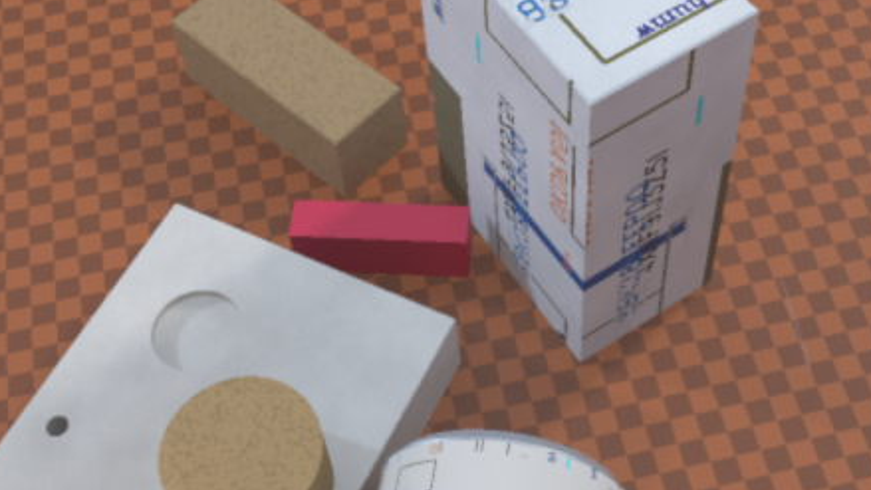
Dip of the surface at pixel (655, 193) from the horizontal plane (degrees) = 90
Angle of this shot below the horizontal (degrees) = 58
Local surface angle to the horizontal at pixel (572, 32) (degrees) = 0
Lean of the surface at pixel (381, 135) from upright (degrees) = 0
